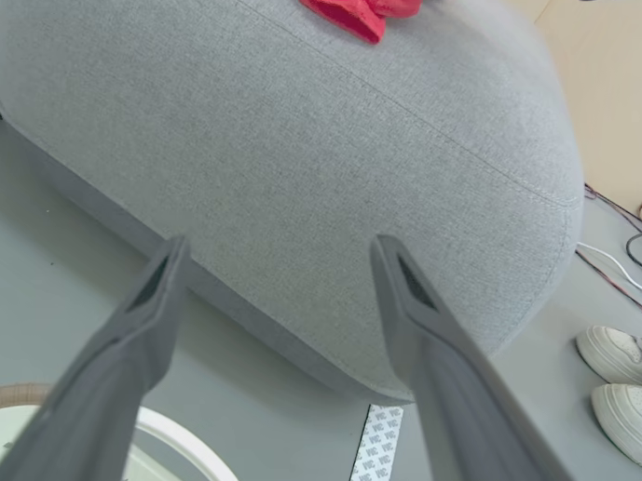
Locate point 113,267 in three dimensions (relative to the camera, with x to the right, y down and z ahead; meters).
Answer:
(-0.233, 0.030, 0.490)

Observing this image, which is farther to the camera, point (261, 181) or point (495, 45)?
point (495, 45)

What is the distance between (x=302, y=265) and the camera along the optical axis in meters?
0.39

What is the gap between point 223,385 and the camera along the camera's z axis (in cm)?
46.1

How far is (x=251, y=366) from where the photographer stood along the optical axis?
49.3 cm

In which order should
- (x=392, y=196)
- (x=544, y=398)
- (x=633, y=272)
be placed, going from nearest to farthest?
(x=392, y=196)
(x=544, y=398)
(x=633, y=272)

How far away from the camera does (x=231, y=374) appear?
1.552 ft

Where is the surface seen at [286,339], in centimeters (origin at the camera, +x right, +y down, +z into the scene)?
(-3.3, 9.6, 43.9)

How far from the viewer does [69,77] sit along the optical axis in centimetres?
37.9

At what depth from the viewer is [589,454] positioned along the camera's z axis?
0.67 metres

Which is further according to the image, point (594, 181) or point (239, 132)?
point (594, 181)

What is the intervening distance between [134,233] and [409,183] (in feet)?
0.90

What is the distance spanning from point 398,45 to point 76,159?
1.018ft

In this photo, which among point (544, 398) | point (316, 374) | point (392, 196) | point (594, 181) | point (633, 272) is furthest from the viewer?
point (594, 181)

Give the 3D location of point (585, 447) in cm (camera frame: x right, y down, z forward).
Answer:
(37.7, 29.7, 67.5)

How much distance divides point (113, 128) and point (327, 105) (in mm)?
193

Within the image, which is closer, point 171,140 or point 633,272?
point 171,140

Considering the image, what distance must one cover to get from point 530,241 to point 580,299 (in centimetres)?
72.8

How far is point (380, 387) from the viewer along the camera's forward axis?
1.398 ft

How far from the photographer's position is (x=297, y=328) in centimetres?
42.1

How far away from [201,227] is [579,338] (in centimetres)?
73.9

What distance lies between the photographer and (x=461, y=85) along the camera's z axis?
1.252ft

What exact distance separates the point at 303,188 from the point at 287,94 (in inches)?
2.88
